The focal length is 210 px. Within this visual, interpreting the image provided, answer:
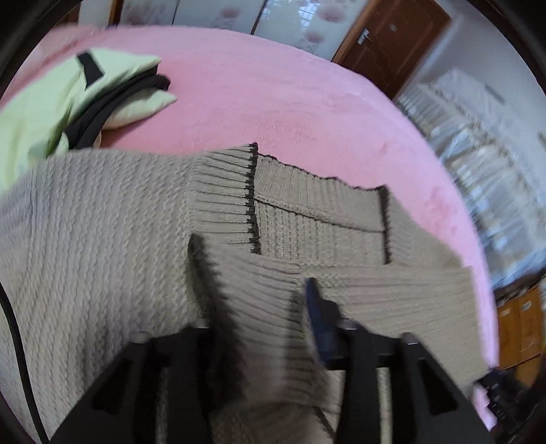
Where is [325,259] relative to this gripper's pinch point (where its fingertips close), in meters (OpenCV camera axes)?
(0.036, -0.016, 0.007)

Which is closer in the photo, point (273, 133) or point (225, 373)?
point (225, 373)

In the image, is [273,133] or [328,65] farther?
[328,65]

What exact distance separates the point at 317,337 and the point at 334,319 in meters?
0.012

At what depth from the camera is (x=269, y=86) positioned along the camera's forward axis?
29.8 cm

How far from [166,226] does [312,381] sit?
11.4 cm

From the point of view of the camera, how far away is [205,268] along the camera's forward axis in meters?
0.098

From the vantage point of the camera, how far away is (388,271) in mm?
148

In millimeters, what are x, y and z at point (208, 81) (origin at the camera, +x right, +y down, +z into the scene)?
(-96, -225, 246)

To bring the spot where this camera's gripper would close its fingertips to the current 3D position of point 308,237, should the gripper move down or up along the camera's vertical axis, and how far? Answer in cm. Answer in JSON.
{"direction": "up", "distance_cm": 3.1}

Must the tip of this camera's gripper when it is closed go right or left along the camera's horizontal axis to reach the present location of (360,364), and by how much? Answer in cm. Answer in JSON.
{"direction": "right", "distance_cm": 2.9}

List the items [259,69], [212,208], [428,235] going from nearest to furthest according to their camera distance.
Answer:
[212,208] < [428,235] < [259,69]

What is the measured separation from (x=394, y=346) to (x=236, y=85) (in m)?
0.349

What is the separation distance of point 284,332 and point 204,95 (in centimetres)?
27.6

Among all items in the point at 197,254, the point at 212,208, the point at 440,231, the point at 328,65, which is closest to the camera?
the point at 197,254

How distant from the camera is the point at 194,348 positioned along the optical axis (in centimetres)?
6.5

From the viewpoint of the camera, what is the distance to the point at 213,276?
0.315ft

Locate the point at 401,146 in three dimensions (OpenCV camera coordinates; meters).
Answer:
(0.292, -0.192, 0.381)

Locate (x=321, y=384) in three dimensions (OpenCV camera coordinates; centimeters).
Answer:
(2.6, 8.0, 8.6)

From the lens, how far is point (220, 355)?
8.5 centimetres

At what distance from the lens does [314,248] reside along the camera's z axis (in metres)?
0.138

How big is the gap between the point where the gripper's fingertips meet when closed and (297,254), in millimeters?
26

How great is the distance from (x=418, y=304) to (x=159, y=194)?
0.724ft

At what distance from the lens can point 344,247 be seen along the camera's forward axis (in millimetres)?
147

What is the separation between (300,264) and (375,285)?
0.062m

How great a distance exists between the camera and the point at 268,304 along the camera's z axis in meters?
0.101

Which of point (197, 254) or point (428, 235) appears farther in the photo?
point (428, 235)
